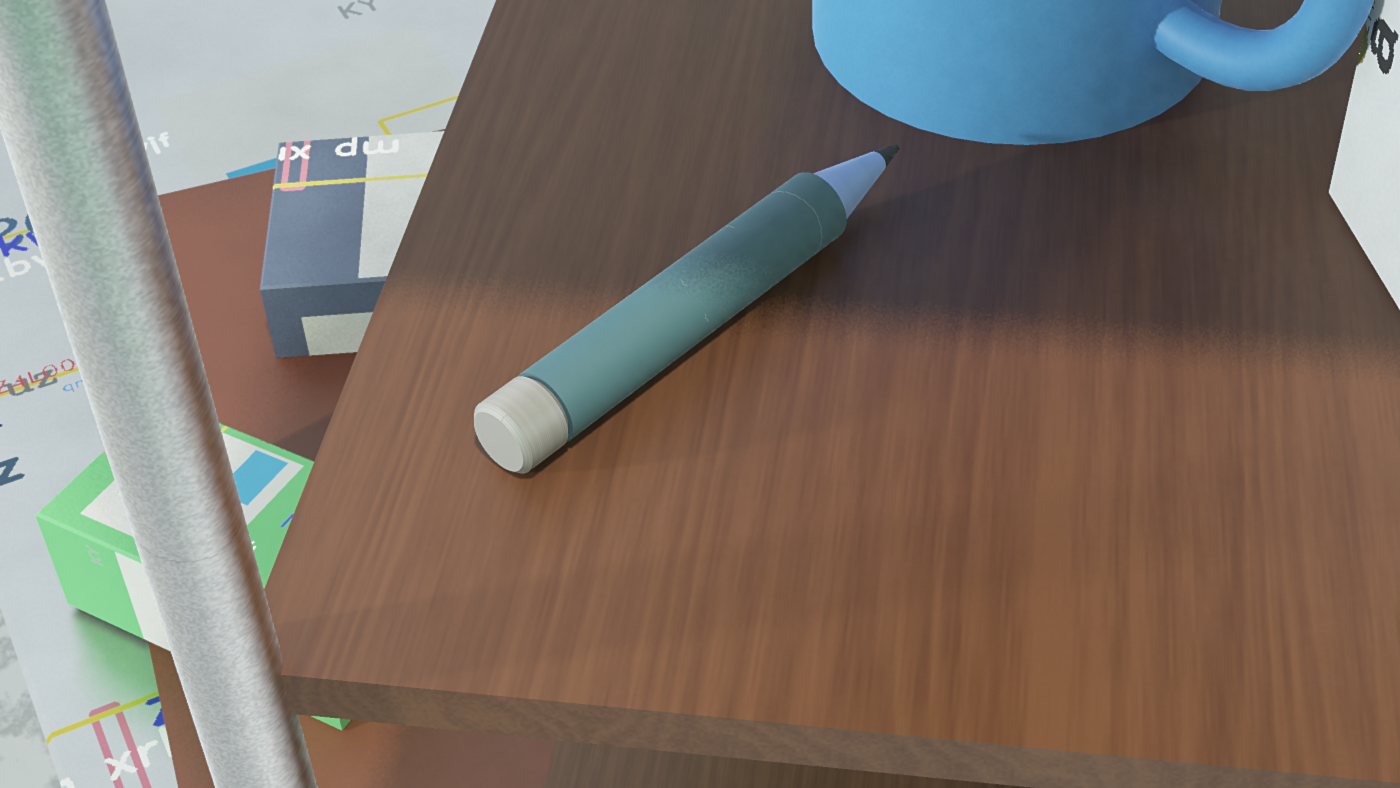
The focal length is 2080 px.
Distance from the surface at <914, 76> to the marker at <670, 314>?
74 millimeters
Under 200 millimeters from the camera, the marker at <670, 314>?
no
How far is the surface at <33, 42> from where the picture was taken?
206 millimeters
What's the depth of the surface at <799, 782> in this frame?
510 millimeters
Would you say the surface at <635, 442> or the surface at <287, 483> is farther from the camera?
the surface at <287, 483>
Compare the depth of the surface at <640, 358> and the surface at <12, 359>; which is closer to the camera?
the surface at <640, 358>
what depth is the surface at <914, 76> at
361 millimeters
Taking depth into account, what's the distance between the surface at <635, 442> and the surface at <640, 358>?
13 millimeters
